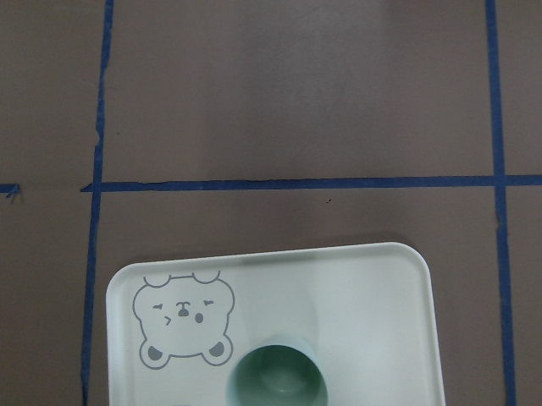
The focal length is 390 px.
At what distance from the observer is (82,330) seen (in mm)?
394

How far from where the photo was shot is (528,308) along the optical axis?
0.352m

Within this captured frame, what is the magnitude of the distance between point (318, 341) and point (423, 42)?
1.017ft

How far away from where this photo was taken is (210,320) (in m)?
0.380

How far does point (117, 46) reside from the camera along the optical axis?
42.5 cm

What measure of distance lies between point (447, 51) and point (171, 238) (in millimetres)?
333

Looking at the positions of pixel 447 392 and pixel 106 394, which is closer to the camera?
pixel 447 392

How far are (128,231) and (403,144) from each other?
289mm

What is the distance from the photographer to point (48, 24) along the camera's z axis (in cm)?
43.8

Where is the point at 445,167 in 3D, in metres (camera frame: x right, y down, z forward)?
(0.165, -0.033, 0.375)

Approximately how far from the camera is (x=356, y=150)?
0.385 m

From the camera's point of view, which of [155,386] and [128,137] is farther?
[128,137]

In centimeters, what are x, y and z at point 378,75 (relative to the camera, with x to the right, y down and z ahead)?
(10.6, -12.6, 39.1)

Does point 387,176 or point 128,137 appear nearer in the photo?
point 387,176

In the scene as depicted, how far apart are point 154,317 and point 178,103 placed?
219mm

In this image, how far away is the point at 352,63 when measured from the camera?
15.57 inches

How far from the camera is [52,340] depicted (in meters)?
0.396

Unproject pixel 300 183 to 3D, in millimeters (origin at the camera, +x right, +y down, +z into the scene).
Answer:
(28, -18, 387)

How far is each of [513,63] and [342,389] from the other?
1.158ft

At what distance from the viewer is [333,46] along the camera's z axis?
15.74 inches

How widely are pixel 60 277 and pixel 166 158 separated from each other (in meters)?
0.164
